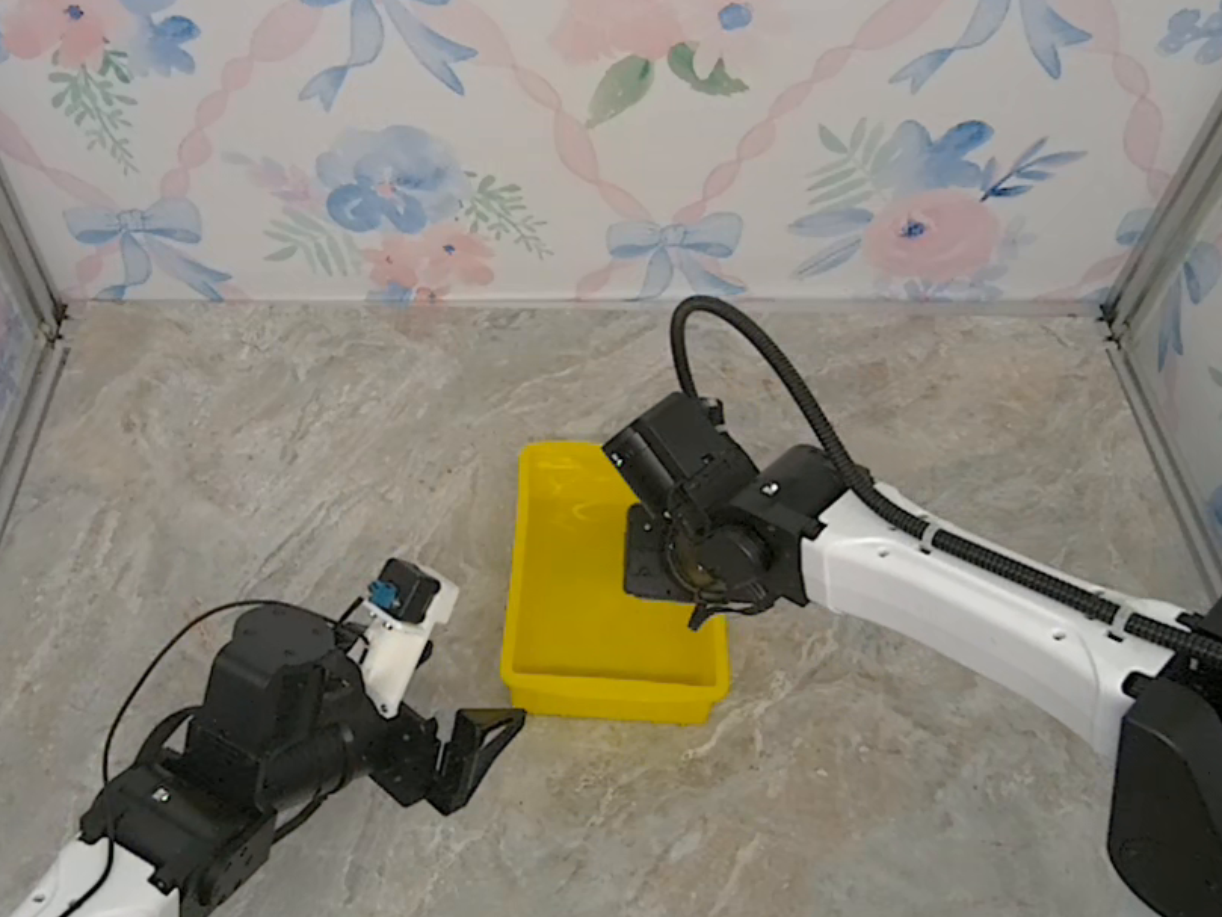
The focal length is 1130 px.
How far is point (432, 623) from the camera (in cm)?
70.7
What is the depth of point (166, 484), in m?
1.087
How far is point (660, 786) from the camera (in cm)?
90.2
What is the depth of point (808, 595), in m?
0.623
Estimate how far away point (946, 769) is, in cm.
90.8
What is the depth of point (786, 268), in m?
1.227
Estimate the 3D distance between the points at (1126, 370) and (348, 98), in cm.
86.6
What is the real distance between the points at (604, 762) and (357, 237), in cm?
59.9
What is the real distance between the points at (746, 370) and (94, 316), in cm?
70.6
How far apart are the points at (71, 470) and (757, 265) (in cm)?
73.9
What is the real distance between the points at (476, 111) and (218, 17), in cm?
24.5
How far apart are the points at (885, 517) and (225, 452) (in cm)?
70.6
